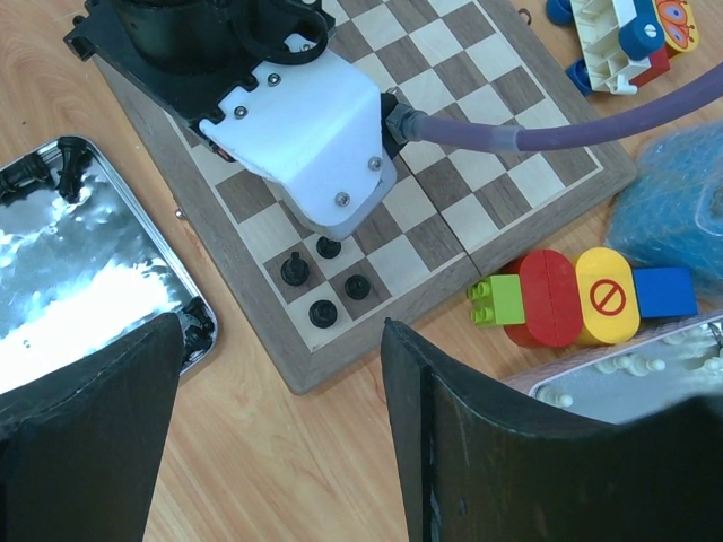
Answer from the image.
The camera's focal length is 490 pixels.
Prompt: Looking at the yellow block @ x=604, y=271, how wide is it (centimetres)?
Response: About 3.8 cm, judging by the image.

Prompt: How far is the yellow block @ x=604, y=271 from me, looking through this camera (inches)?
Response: It's about 12.4 in away.

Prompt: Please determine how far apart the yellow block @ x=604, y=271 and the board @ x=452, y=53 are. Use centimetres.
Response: The distance is about 18.4 cm.

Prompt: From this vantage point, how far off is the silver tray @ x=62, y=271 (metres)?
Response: It's about 0.325 m away.

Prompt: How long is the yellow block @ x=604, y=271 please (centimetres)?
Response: I make the yellow block @ x=604, y=271 about 6.2 cm.

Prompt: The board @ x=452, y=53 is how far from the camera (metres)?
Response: Its depth is about 0.349 m.

